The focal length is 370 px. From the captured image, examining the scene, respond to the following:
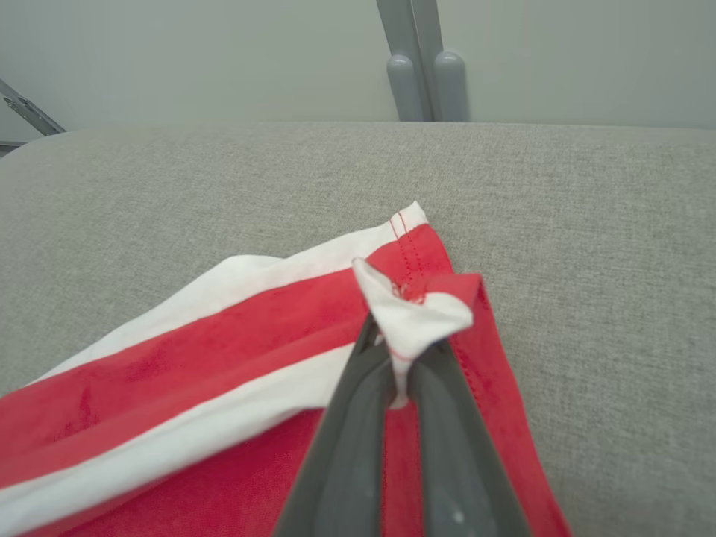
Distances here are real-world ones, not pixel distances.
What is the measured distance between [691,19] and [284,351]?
1.548 feet

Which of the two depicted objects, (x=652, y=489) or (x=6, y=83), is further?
(x=6, y=83)

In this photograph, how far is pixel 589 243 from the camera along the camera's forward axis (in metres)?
0.17

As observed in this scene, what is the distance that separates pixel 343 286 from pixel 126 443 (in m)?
0.12

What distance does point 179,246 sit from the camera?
23.5cm

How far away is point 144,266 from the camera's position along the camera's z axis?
0.23 meters

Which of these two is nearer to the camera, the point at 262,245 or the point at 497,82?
the point at 262,245

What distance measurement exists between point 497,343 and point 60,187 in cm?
36.7

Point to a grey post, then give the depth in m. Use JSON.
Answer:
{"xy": [425, 60], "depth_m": 0.474}

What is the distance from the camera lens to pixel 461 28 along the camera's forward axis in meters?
0.42

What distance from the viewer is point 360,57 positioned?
19.87 inches

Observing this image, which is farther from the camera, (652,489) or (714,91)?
(714,91)

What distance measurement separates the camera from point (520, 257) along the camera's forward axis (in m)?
0.17

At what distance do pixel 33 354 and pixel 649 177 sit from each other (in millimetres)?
356

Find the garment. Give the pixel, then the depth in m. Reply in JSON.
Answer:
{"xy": [223, 350], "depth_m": 0.182}

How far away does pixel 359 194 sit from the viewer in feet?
0.72

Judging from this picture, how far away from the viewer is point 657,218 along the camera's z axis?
164mm

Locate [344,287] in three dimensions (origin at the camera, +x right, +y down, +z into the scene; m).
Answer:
(-0.006, 0.010, 0.181)

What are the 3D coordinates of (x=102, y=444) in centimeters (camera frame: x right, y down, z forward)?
(-11.2, 7.7, 16.7)
